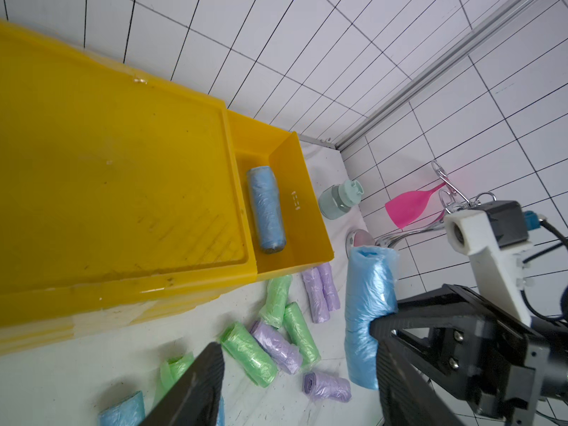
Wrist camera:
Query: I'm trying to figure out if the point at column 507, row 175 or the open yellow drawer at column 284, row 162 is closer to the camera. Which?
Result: open yellow drawer at column 284, row 162
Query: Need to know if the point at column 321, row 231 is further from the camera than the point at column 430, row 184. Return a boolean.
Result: False
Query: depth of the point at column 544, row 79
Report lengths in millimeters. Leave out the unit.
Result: 507
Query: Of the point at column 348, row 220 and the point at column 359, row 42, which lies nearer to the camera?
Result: point at column 359, row 42
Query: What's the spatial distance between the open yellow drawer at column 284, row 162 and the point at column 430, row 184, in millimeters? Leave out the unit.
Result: 530
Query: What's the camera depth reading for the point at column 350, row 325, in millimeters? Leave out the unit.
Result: 211
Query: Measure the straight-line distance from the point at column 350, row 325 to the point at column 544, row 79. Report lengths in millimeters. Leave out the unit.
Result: 703
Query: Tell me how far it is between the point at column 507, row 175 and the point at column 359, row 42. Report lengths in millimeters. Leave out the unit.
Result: 458
